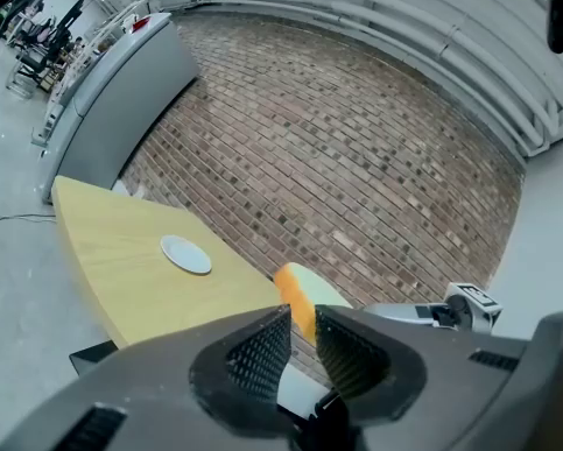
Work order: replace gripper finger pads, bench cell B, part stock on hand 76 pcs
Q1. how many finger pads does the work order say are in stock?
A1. 76 pcs

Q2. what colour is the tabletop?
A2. The tabletop is pale yellow.

Q3. how far is the surface at column 318, row 104 from the plate at column 184, row 256 in real life
(in metres)
A3. 1.147 m.

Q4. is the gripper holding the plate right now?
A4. No, it isn't.

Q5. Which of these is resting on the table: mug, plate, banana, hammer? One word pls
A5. Plate

